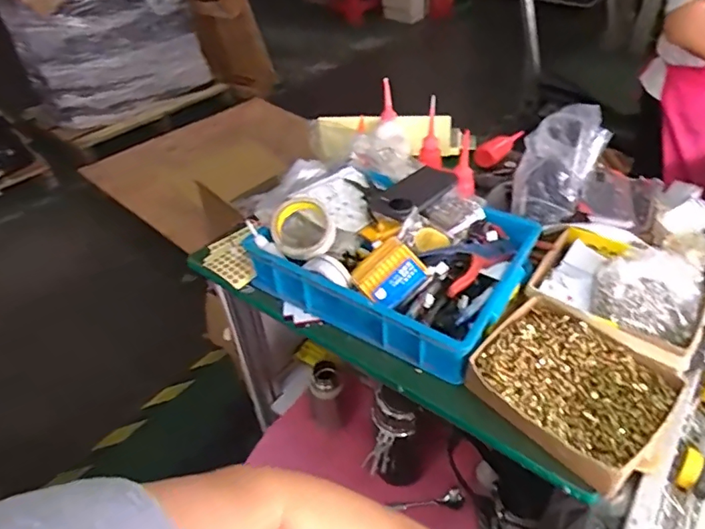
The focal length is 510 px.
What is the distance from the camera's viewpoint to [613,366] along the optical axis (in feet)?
2.001

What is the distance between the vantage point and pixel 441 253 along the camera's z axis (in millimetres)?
722

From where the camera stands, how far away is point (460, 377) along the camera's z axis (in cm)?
64.8

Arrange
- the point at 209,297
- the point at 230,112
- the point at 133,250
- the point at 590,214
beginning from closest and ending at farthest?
the point at 590,214, the point at 209,297, the point at 133,250, the point at 230,112

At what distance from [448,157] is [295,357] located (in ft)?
1.818

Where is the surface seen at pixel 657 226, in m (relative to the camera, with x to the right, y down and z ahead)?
(0.478, -0.059, 0.762)

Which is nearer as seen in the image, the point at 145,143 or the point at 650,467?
the point at 650,467

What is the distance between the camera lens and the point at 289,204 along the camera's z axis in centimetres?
78.5

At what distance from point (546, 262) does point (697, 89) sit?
0.703m

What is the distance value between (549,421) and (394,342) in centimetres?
21.8

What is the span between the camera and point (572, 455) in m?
0.529

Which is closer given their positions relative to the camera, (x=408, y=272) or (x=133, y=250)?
(x=408, y=272)

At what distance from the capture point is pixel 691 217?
853 millimetres

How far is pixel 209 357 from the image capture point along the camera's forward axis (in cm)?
172.7

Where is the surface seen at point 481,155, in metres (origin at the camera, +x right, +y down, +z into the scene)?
(0.264, -0.222, 1.023)

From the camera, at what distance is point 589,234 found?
2.559 ft

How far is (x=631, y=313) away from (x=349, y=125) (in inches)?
25.51

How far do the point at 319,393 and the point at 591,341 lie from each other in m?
0.519

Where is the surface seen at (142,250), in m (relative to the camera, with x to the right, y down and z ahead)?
(-0.981, -0.064, 2.494)

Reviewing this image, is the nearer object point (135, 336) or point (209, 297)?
point (209, 297)

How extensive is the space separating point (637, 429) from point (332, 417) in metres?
0.664

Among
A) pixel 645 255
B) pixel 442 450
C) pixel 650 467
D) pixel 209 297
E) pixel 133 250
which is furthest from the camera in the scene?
pixel 133 250

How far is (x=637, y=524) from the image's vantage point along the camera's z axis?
1.676 feet
